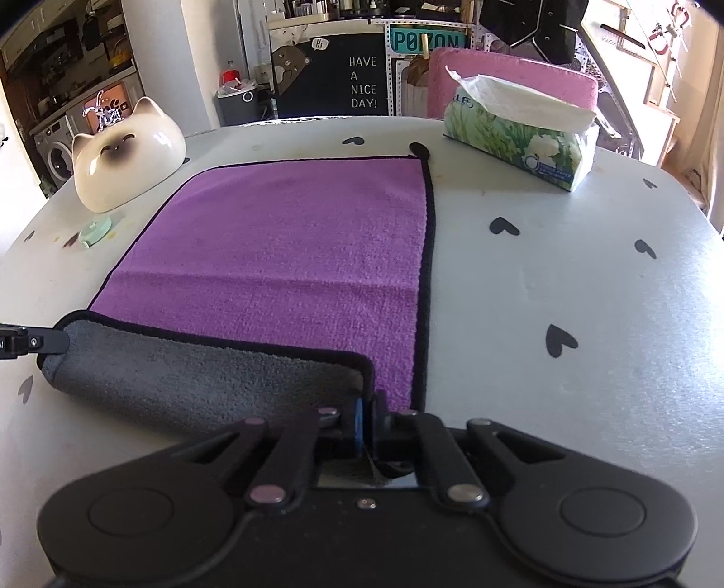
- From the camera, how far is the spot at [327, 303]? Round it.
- 22 cm
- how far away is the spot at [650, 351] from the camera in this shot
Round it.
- 18 cm
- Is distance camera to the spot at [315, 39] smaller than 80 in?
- yes
